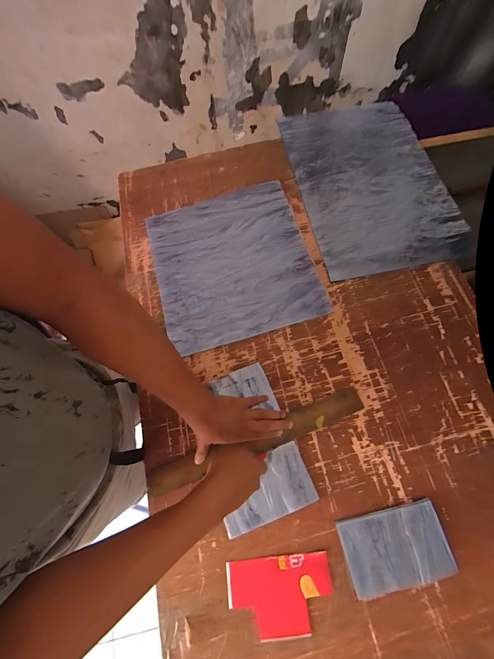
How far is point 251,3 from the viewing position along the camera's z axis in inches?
31.14

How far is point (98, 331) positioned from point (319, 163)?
29.96 inches

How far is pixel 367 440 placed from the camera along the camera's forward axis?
51.3 centimetres

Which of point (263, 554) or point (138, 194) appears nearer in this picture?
point (263, 554)

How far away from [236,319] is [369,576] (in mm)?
514

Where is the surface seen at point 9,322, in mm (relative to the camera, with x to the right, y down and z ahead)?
(-210, -6, 235)

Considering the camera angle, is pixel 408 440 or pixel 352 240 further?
pixel 352 240

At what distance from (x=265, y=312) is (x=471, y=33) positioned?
1.403 metres

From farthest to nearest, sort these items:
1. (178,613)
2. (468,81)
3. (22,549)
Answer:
(468,81) > (178,613) > (22,549)

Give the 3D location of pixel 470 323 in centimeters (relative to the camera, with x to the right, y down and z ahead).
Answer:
(49.5, -1.3, 58.9)

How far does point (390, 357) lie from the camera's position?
56.7 centimetres

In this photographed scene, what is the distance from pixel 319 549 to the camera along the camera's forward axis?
45.6 centimetres

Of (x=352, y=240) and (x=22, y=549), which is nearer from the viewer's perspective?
(x=22, y=549)

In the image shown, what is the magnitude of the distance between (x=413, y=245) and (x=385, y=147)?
0.329 m

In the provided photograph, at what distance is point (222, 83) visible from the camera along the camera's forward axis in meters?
0.961

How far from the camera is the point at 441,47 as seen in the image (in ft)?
3.350

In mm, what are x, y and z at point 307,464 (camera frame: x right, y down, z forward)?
(113, 254, 502)

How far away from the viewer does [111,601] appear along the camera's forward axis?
27.4 cm

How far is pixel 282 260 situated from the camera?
64.9 cm

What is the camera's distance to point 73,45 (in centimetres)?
78.0

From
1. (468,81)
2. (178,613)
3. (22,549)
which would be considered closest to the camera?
(22,549)

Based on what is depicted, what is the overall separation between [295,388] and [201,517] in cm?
29.2

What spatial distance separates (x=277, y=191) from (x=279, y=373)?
498mm
